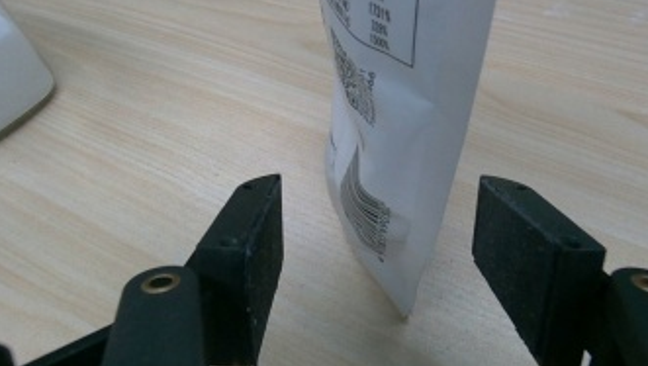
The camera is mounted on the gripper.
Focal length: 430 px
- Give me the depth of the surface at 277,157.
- about 182 mm
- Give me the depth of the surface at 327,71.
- about 213 mm
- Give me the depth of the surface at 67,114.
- about 208 mm
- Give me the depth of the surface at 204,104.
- about 205 mm
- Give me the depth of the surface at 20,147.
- about 196 mm
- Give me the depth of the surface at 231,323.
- about 73 mm
